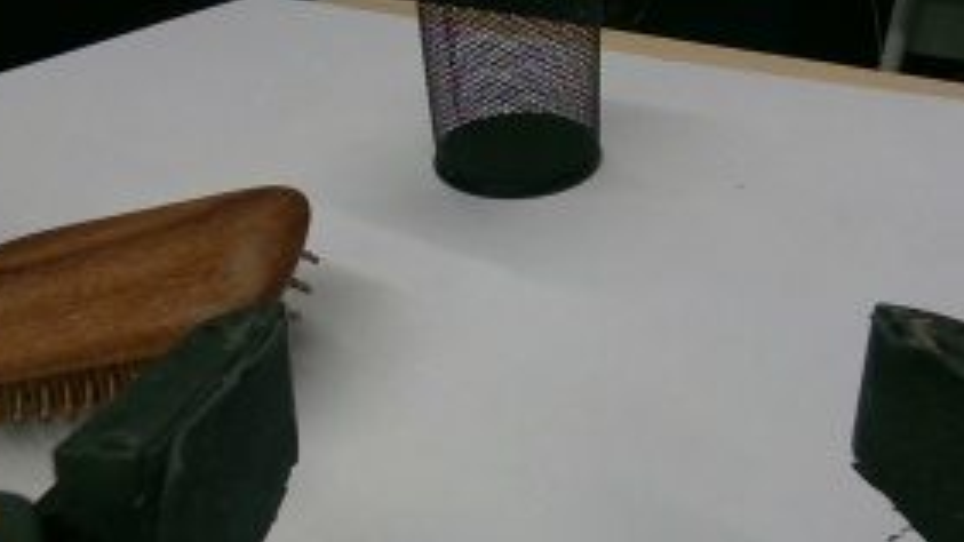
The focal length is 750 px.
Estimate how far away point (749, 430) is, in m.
0.220
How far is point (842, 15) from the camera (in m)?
1.864
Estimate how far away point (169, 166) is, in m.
0.390
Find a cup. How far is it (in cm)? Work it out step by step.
Position in the image: (516, 63)
Endpoints: (423, 63), (598, 63)
Span in pixels = 598 - 423 = 175 px
Physical span ≈ 7.6 cm
Distance from the camera = focal length × physical span / span in pixels = 750 × 7.6 / 175 = 32.6 cm
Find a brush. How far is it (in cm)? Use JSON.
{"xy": [97, 300], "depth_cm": 21.3}
